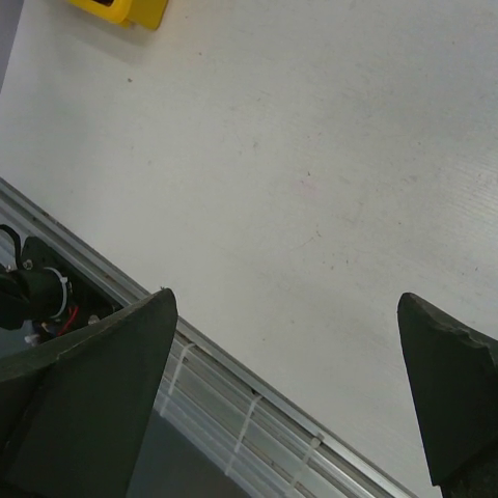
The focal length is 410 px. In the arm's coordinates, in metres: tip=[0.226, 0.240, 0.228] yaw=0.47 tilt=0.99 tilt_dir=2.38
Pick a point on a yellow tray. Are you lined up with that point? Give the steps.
Yellow tray: pixel (119, 15)
Going straight down, the gripper lands at: (410, 280)
Gap right in the image ~ -0.275 m
Gap up in the image ~ 0.261 m
Image right, in the arm's axes = (cos(yaw), sin(yaw)) = (cos(0.47), sin(0.47)) = (0.892, 0.453)
Image up, in the arm's axes = (-sin(yaw), cos(yaw)) = (-0.453, 0.892)
Move = gap right * image right + gap up * image up = -0.275 * (0.892, 0.453) + 0.261 * (-0.453, 0.892) = (-0.364, 0.108) m
Goal = tip + move = (0.226, 0.240) + (-0.364, 0.108) = (-0.138, 0.348) m
Length of the move = sqrt((-0.364)**2 + 0.108**2) = 0.380 m
Lined up (within 0.02 m)? 0.380 >= 0.02, so no
